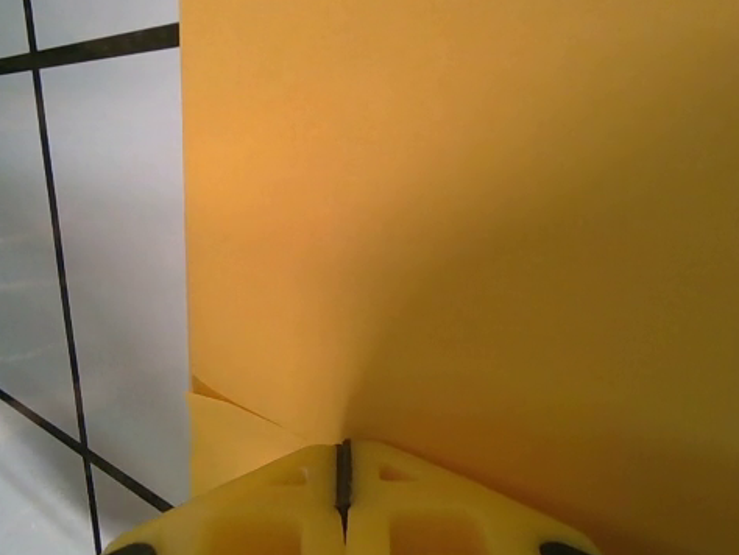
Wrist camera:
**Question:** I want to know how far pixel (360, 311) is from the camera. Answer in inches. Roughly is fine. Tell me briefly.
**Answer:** 3 in from the camera.

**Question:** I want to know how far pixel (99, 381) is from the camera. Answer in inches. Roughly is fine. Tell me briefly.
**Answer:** 6 in from the camera.

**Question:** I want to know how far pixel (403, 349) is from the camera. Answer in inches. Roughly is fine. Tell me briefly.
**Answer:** 3 in from the camera.

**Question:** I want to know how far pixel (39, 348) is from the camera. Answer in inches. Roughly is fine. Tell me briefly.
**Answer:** 7 in from the camera.

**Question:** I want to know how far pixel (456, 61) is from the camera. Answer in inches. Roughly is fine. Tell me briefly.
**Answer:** 3 in from the camera.

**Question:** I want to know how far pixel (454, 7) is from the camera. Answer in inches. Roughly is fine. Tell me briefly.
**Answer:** 3 in from the camera.

